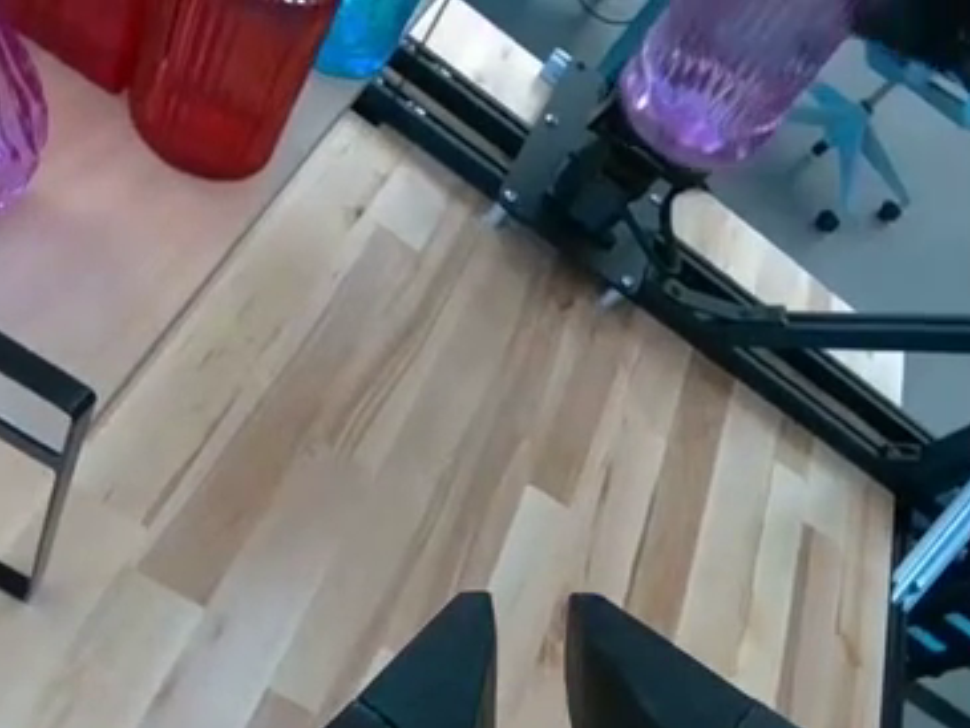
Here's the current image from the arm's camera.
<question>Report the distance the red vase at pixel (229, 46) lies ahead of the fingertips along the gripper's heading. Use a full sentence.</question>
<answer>In the gripper's forward direction, the gap from the tips to the red vase at pixel (229, 46) measures 233 millimeters.</answer>
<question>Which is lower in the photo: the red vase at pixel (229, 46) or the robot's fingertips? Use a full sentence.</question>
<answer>The robot's fingertips are lower in the photo.</answer>
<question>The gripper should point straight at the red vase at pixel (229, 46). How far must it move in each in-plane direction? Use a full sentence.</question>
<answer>You point straight at the red vase at pixel (229, 46) after moving 91 millimeters left and 96 millimeters up.</answer>
